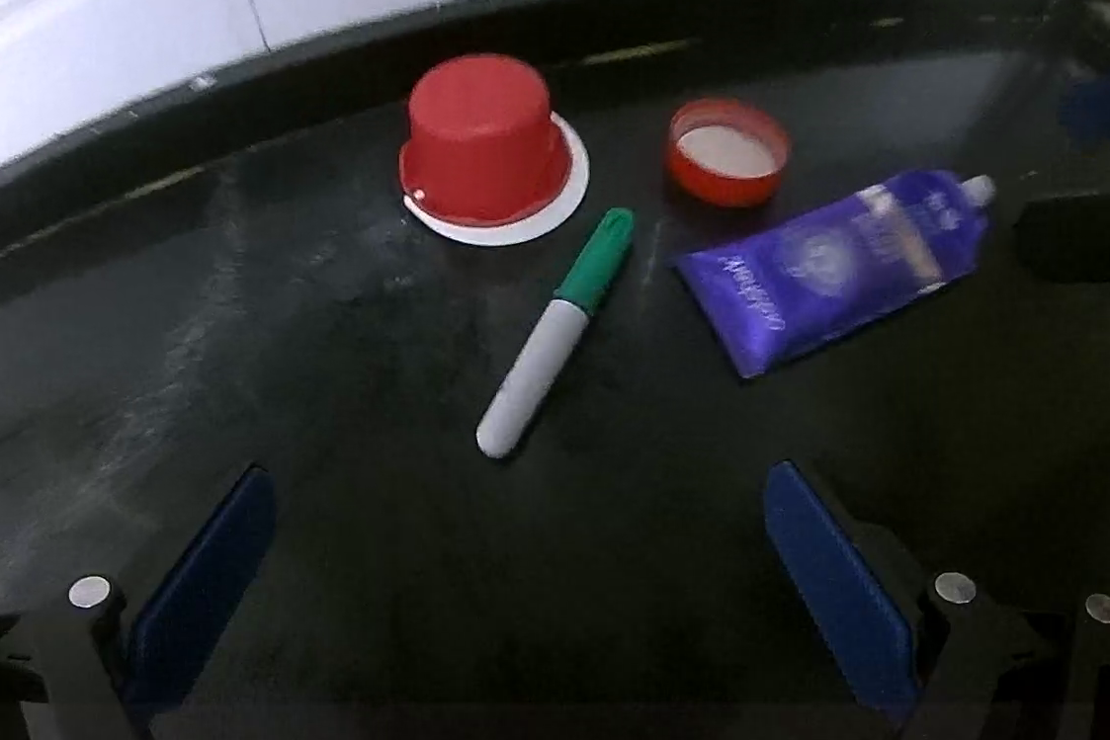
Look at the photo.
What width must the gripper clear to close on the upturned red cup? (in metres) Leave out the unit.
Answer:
0.053
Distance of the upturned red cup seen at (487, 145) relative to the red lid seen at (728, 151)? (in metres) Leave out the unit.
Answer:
0.104
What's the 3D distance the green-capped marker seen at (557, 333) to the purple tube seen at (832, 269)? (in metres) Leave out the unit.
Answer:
0.105
